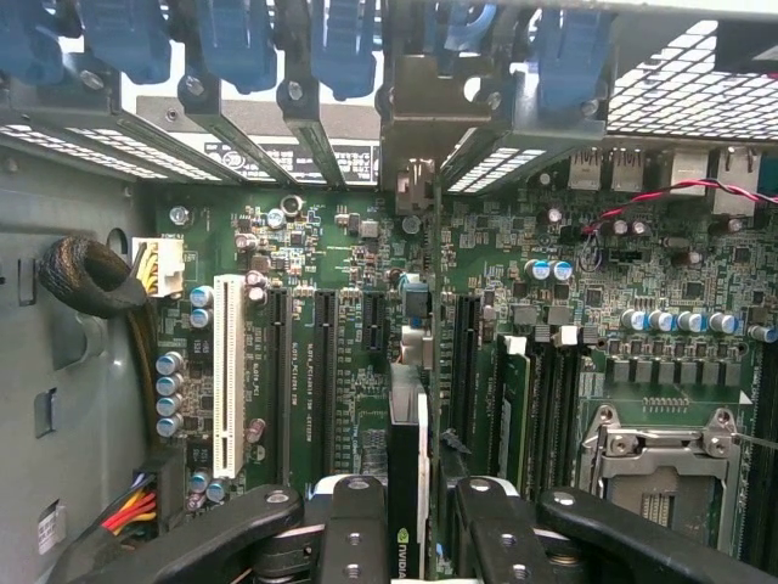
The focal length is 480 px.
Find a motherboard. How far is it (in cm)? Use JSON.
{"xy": [598, 368], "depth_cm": 21.7}
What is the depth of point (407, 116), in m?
0.10
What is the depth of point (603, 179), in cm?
19.5
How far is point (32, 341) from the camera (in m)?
0.14
